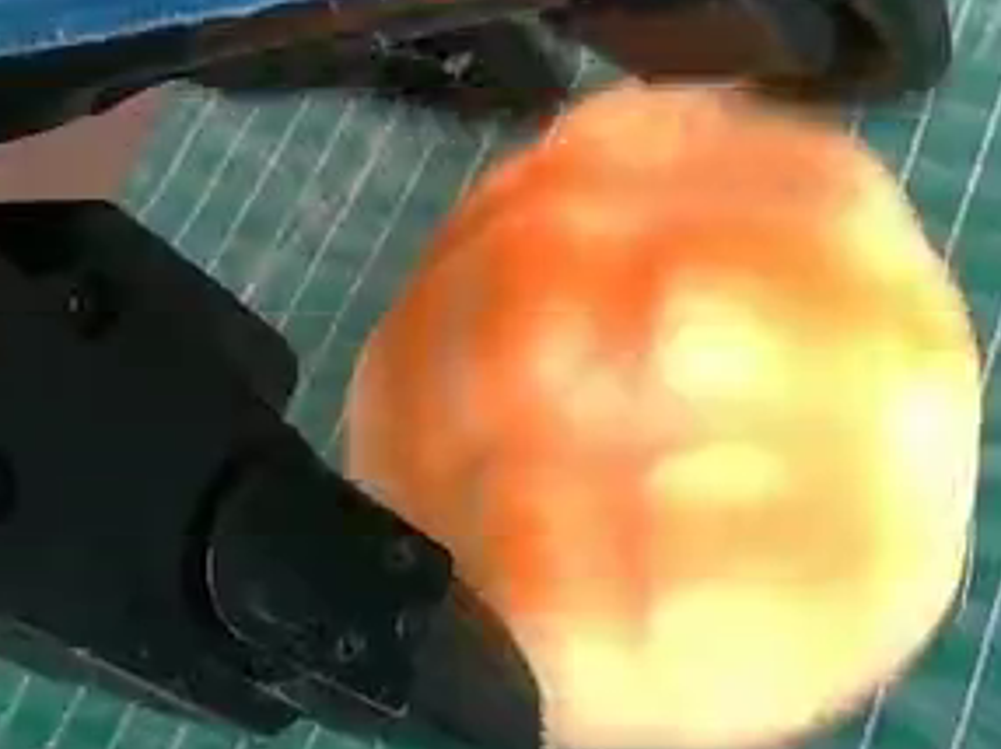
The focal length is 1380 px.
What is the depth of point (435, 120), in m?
0.229
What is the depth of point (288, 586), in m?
0.092
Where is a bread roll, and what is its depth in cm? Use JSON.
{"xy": [673, 414], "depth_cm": 13.8}
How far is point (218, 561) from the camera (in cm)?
8.8
